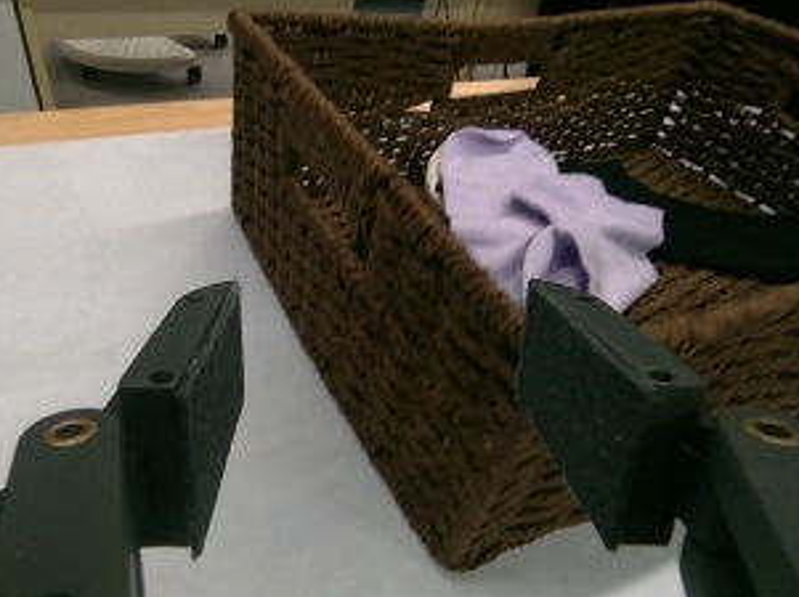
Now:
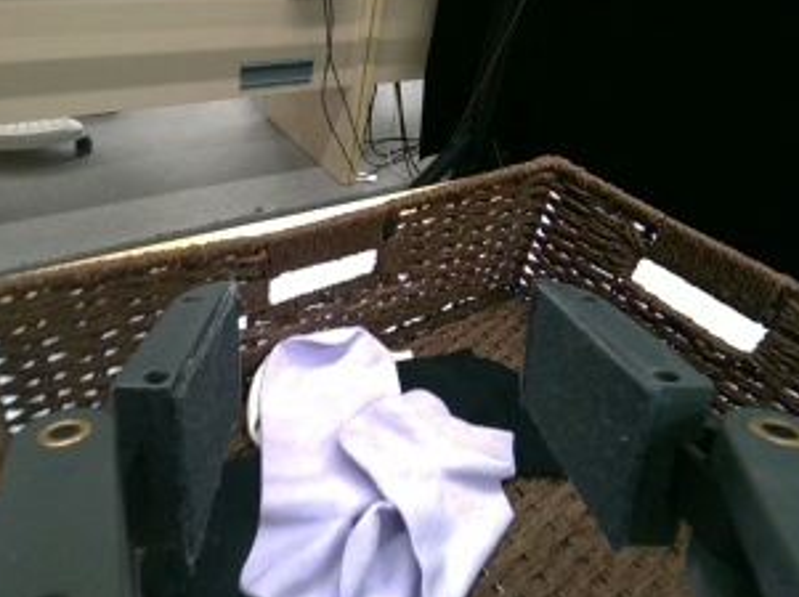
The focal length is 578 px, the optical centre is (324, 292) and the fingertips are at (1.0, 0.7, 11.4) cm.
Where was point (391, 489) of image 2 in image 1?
[561, 223]
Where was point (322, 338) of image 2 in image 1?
[492, 133]
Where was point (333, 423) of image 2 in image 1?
[504, 189]
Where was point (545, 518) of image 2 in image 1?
[683, 289]
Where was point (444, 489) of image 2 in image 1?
[602, 242]
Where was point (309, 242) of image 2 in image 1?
[494, 38]
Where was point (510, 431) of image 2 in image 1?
[661, 208]
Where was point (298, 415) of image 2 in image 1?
[474, 181]
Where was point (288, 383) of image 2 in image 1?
[463, 162]
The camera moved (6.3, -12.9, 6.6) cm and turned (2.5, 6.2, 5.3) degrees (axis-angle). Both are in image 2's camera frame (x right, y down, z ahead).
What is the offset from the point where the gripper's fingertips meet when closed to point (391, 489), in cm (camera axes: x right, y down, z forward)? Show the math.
Match in image 1: (561, 223)
Lens distortion: small
Without the rotation = (561, 223) rotated by (-2.5, -6.2, -5.3) degrees = (484, 233)
Disparity in y = 233 - 489 = -256 px
Pixels from centre = 233 - 292 = -59 px
Depth = (focal length * move down - pixels from centre * move ahead) / disparity = (578 * (-12.9) - (-59) * 6.6) / (-256) = (-7456.2 - (-389.4)) / (-256) = -7066.8 / (-256) = 27.6 cm
Right of the camera = (x - centre x) * depth / focal length = (391 - 324) * 27.6 / 578 = 3.2 cm
Down from the camera = (y - centre y) * depth / focal length = (489 - 292) * 27.6 / 578 = 9.4 cm
Offset = (right, down, depth) - fingertips = (3.2, 9.4, 27.6) - (1.0, 0.7, 11.4) = (2.2, 8.7, 16.2) cm
Is that point where the fingertips would close? no
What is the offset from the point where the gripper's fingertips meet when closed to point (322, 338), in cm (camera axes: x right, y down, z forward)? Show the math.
Match in image 1: (492, 133)
Lens distortion: small
Without the rotation = (492, 133) rotated by (-2.5, -6.2, -5.3) degrees = (411, 152)
Disparity in y = 152 - 338 = -186 px
Pixels from centre = 152 - 292 = -140 px
Depth = (focal length * move down - pixels from centre * move ahead) / disparity = (578 * (-12.9) - (-140) * 6.6) / (-186) = (-7456.2 - (-924)) / (-186) = -6532.2 / (-186) = 35.1 cm
Right of the camera = (x - centre x) * depth / focal length = (322 - 324) * 35.1 / 578 = -0.1 cm
Down from the camera = (y - centre y) * depth / focal length = (338 - 292) * 35.1 / 578 = 2.8 cm
Offset = (right, down, depth) - fingertips = (-0.1, 2.8, 35.1) - (1.0, 0.7, 11.4) = (-1.1, 2.1, 23.7) cm
Is that point where the fingertips would close? no
